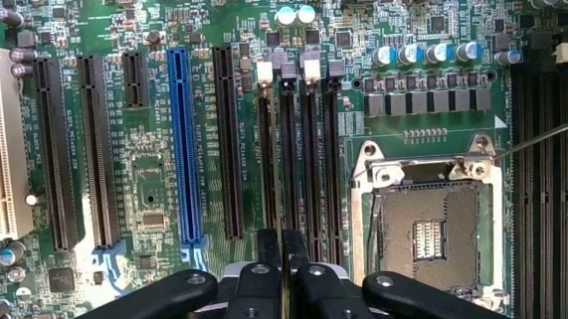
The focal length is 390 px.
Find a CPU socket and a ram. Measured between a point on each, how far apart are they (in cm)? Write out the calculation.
CPU socket: pixel (424, 228), depth ≈ 19.3 cm
Ram: pixel (279, 206), depth ≈ 19.0 cm
Difference in the image plane ≈ 7.3 cm
Depth difference = 19.3 − 19.0 = 0.3 cm
Total distance = √(difference in the image plane² + depth difference²) = √(7.3² + 0.3²) = 7.3 cm
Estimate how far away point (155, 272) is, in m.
0.194
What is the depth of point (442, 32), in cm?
18.8
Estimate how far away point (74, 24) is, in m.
0.184
